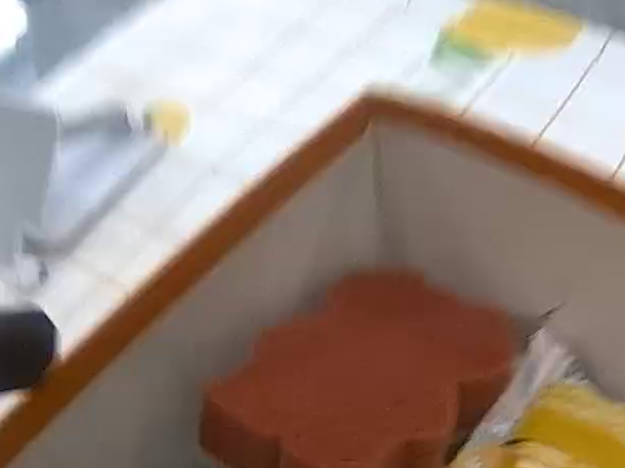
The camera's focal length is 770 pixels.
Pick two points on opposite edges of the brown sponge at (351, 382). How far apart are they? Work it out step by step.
True span ≈ 7.1 cm
Edge pixels: (276, 327), (447, 451)
Apparent span = √((447 - 276)² + (451 - 327)²) = 211 px
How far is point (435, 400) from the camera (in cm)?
24.1
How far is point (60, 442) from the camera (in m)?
0.221
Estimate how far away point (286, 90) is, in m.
0.454
